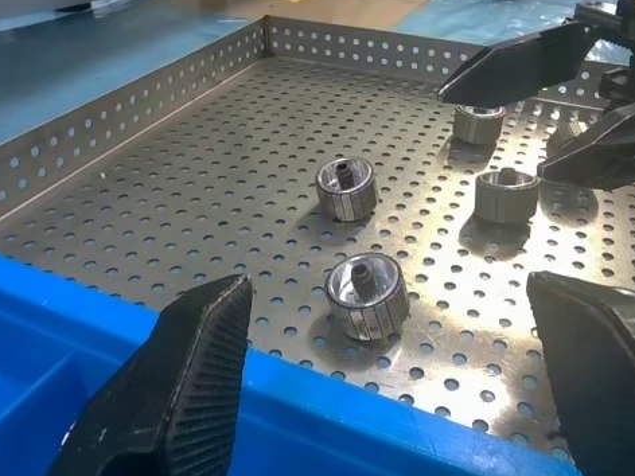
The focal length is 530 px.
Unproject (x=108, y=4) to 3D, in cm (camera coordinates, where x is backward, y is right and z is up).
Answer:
(-70.4, -27.8, 31.2)

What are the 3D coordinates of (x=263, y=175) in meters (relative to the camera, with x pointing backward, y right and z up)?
(-0.350, -0.036, 0.042)

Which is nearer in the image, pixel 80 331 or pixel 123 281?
pixel 80 331

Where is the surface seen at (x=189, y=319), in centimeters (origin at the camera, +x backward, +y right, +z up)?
(-8.2, -2.0, -1.3)

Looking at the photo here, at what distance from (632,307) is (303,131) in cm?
34.6

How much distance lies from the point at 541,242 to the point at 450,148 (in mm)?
118

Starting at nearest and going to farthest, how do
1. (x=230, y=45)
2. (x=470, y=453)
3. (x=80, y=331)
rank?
(x=470, y=453)
(x=80, y=331)
(x=230, y=45)

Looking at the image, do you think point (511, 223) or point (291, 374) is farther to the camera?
point (511, 223)

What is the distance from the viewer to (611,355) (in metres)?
0.07

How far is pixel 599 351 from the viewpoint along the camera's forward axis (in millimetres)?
76

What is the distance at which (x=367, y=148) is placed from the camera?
15.08 inches

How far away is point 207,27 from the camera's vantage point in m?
0.62

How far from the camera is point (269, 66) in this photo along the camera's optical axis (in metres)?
0.52

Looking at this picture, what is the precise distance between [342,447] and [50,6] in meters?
0.68

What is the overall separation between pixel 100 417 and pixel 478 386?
0.18 meters

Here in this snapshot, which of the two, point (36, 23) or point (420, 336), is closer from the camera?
point (420, 336)

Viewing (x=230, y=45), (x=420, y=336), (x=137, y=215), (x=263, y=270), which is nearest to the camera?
(x=420, y=336)

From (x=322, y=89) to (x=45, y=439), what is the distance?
37.5cm

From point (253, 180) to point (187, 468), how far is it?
0.29 meters

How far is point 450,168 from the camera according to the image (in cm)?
36.2

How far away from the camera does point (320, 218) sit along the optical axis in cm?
31.1

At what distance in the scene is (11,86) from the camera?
47.7 cm

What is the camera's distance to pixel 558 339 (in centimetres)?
9.1
